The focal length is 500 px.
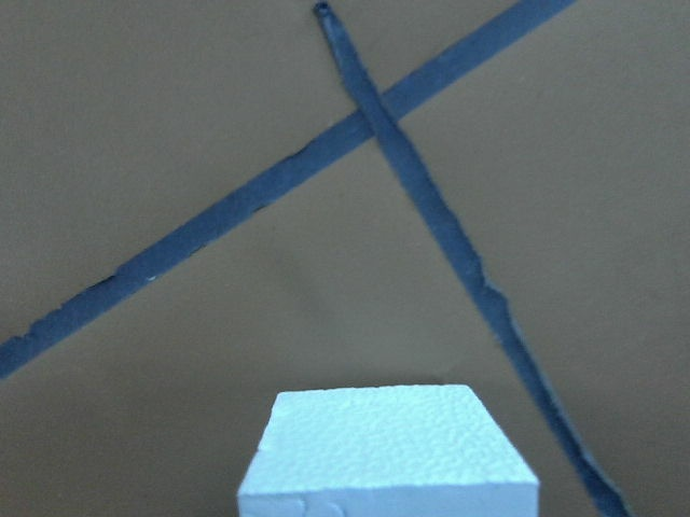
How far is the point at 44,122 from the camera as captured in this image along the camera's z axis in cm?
18.8

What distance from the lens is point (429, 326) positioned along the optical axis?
0.611ft

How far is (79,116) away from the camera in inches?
7.40

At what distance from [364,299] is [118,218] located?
98mm

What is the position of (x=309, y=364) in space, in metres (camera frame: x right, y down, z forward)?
(-0.013, 0.039, 0.188)

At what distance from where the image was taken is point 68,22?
0.613ft

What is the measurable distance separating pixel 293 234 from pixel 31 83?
4.48 inches

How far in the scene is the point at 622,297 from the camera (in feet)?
0.611

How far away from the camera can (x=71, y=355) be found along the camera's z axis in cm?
18.9

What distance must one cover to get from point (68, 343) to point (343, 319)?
104 mm

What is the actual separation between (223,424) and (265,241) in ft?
0.231

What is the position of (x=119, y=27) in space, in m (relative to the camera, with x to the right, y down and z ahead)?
(-0.085, -0.088, 0.187)

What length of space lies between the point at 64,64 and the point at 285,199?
0.098 meters

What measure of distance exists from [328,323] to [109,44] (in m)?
0.133

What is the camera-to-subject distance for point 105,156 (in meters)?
0.188

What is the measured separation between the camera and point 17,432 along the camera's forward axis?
0.190 meters

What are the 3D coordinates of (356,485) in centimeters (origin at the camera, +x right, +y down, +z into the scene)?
(0.3, 5.4, 12.0)

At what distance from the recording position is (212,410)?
188 millimetres
